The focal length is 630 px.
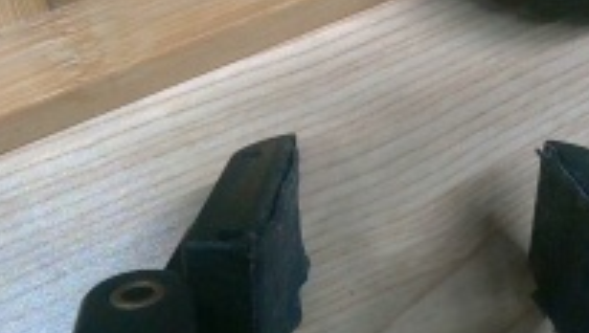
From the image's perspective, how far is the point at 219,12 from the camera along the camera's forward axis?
125mm

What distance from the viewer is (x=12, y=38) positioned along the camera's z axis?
124mm

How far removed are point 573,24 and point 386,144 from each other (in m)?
0.052

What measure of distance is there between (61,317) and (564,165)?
3.30 inches

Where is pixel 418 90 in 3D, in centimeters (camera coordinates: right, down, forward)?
(2.5, -1.5, 12.5)

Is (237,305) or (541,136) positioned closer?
(237,305)

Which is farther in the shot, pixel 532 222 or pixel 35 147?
pixel 35 147

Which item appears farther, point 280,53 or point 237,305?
point 280,53

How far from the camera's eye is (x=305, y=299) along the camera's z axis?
0.106 metres

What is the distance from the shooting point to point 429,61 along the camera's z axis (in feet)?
0.421

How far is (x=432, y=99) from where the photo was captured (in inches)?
4.87

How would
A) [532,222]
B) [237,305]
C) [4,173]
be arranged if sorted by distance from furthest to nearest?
[4,173]
[532,222]
[237,305]

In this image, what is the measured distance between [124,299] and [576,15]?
0.112 m

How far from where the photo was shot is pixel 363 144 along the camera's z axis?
0.120 m

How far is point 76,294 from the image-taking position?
110 millimetres

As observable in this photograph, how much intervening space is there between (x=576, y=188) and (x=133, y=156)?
8.0 centimetres

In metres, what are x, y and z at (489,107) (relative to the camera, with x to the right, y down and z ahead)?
(0.039, -0.012, 0.122)

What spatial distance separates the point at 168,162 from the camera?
12.1 cm

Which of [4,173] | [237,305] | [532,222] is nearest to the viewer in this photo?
[237,305]

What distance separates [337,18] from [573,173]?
2.70 inches

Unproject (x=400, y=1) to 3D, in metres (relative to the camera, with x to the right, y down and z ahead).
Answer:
(0.024, -0.036, 0.137)

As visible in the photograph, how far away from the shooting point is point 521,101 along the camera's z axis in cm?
12.2

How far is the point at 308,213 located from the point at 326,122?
20 mm
